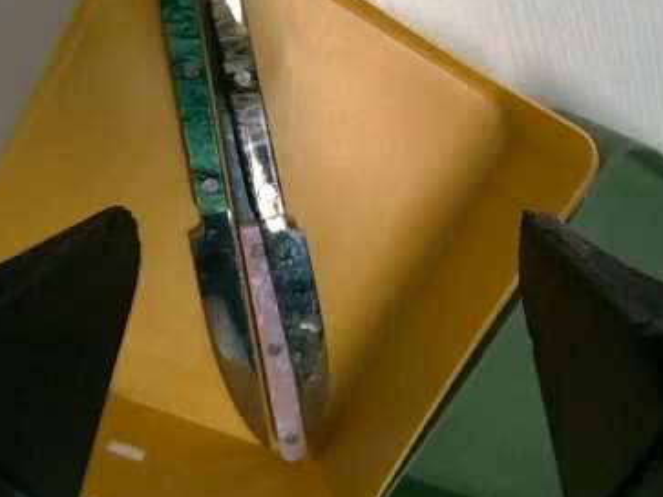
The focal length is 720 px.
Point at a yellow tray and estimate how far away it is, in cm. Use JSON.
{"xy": [411, 158], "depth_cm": 30.4}
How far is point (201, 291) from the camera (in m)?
0.296
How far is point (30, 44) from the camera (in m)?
0.256
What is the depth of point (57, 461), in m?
0.111
